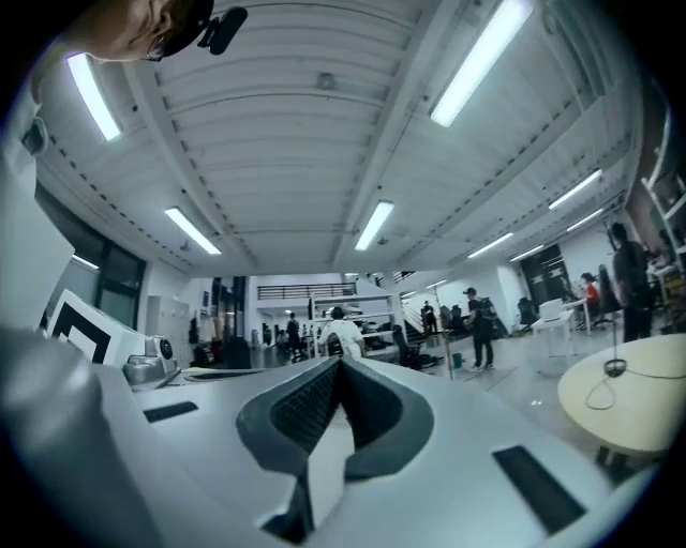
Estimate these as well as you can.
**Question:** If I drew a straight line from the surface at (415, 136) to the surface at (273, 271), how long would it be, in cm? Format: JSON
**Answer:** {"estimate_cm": 363}

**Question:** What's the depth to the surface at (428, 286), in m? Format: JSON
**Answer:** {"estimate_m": 5.05}

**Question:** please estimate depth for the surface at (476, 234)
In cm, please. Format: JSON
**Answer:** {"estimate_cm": 294}

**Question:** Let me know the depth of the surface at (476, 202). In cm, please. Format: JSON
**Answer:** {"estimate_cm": 194}

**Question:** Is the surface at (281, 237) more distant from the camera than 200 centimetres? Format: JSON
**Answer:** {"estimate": true}

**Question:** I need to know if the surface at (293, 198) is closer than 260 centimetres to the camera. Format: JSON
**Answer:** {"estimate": true}

